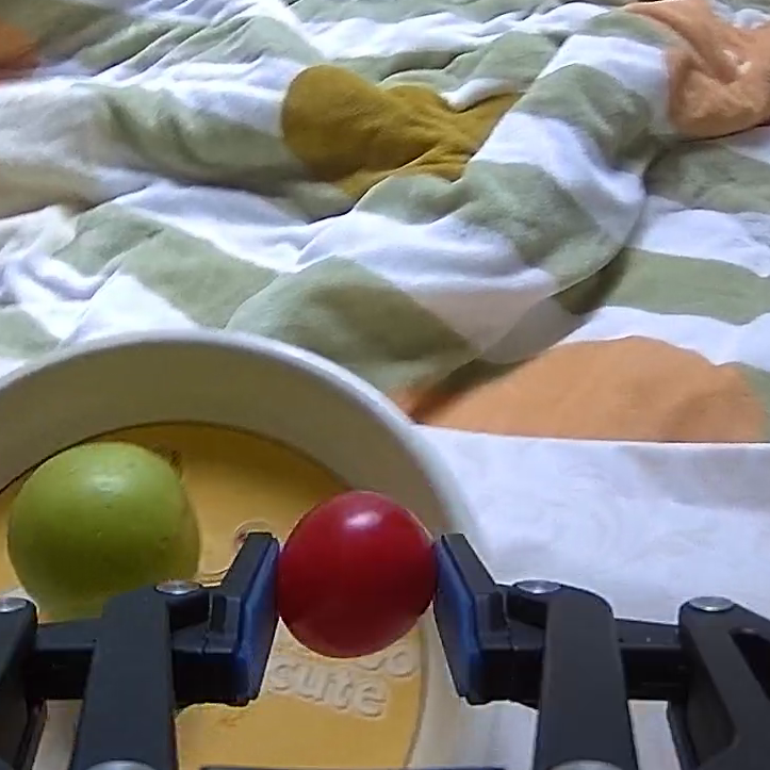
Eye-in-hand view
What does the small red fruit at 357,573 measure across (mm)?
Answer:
about 26 mm
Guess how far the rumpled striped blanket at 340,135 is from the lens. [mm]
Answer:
about 575 mm
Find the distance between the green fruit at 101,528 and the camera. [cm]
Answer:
about 18.9 cm
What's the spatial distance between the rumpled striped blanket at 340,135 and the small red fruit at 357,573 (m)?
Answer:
about 0.493 m
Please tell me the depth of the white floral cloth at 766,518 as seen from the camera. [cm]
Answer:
about 22.5 cm
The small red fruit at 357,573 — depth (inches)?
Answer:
about 4.9 in
